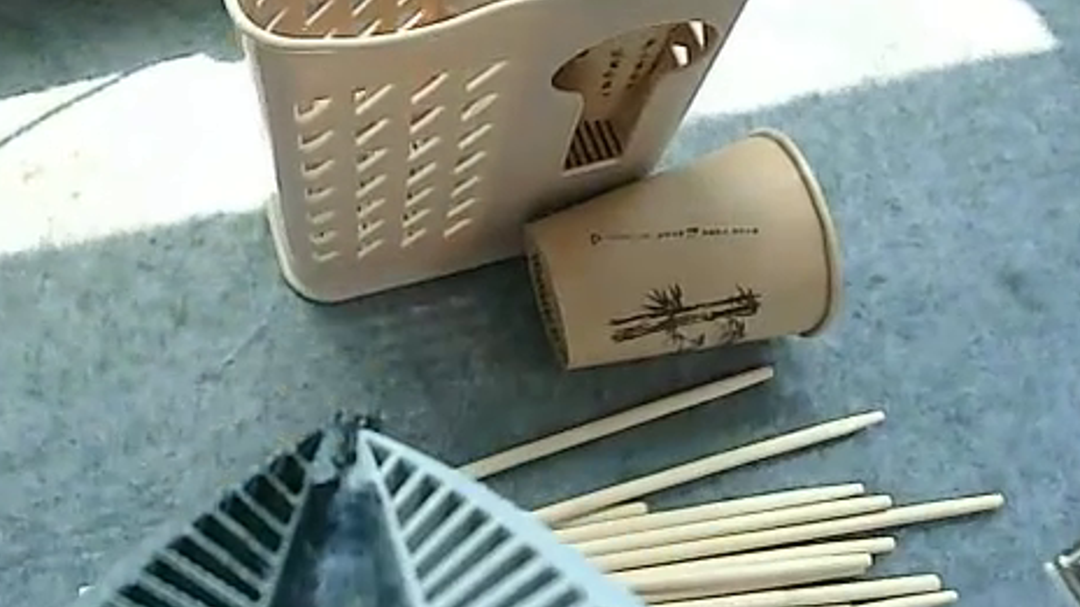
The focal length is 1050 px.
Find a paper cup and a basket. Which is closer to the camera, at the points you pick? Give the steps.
Paper cup: at (706, 254), depth: about 33.2 cm
Basket: at (427, 136), depth: about 29.8 cm
Compare the depths: 29.8 < 33.2
Answer: basket
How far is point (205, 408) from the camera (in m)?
0.373
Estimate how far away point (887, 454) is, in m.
0.371
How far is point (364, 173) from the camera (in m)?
0.308
